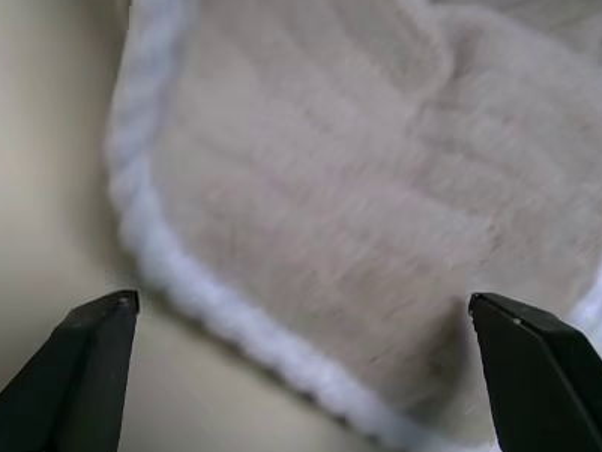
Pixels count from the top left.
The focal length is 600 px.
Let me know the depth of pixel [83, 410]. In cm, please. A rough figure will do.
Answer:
8 centimetres
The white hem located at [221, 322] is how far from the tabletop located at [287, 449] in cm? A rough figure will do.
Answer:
3 centimetres
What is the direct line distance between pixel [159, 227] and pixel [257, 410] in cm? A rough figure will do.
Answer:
5 centimetres
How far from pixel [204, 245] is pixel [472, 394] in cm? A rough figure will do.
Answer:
7 centimetres
